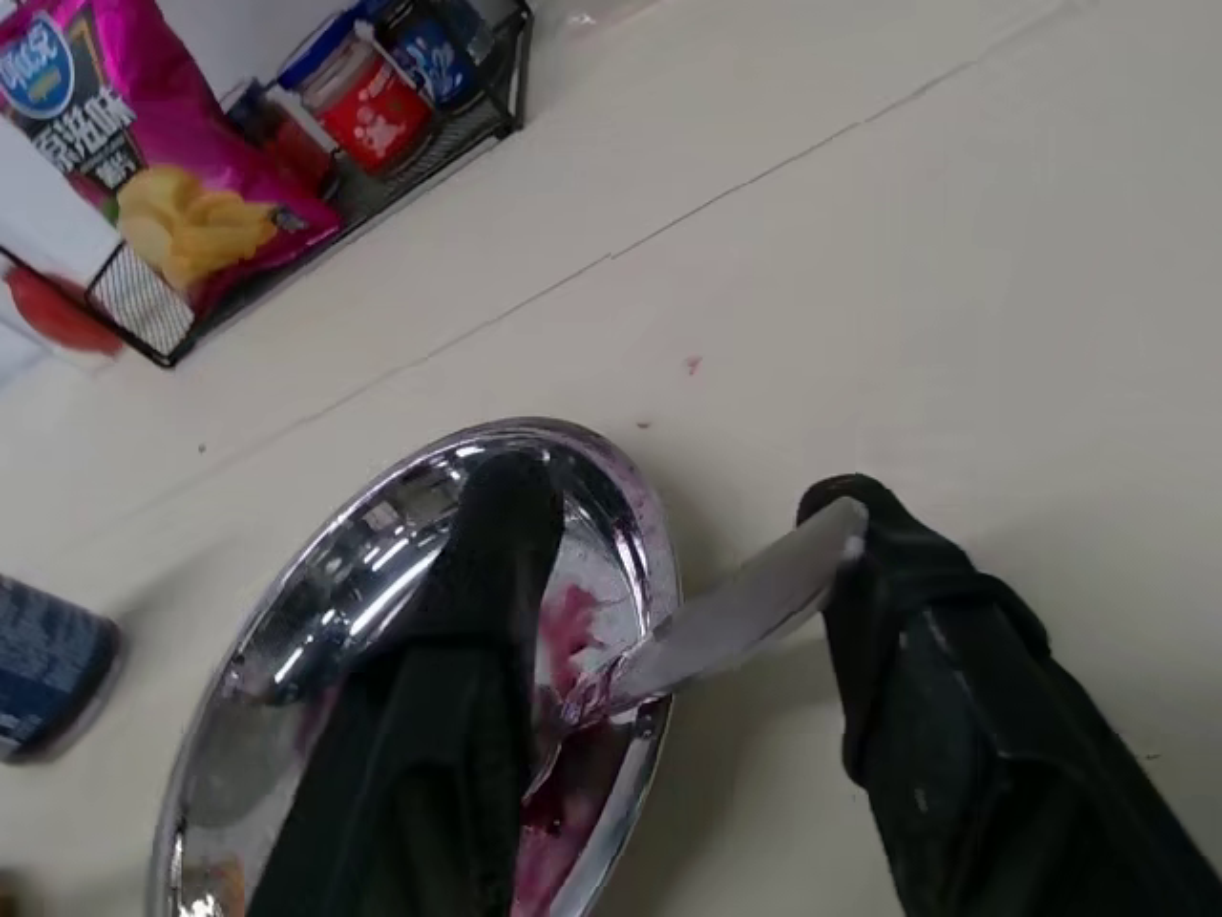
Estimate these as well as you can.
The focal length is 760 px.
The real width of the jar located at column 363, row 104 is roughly 2 in.
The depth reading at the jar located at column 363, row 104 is 17 in.
